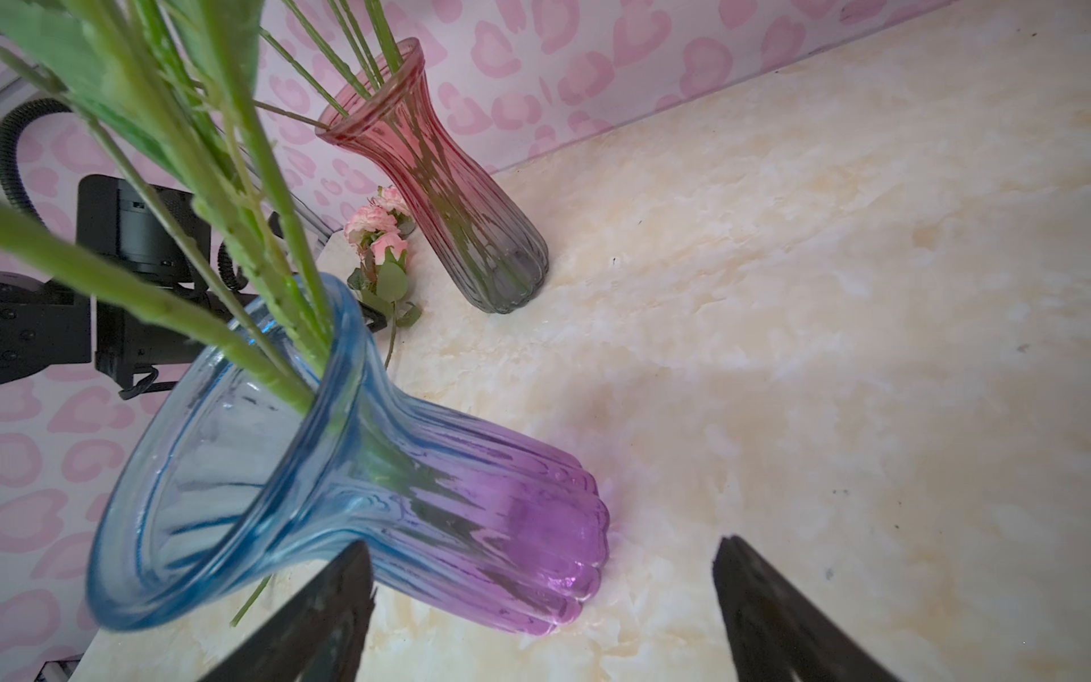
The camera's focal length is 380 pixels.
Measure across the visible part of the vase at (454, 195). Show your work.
True size: about 20.6 cm
Opposite edges: (373, 95), (534, 295)
Size in pixels = sqrt((534 - 373)^2 + (295 - 95)^2) = 257 px
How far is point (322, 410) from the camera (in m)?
0.092
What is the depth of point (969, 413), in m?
0.200
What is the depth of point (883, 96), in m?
0.321
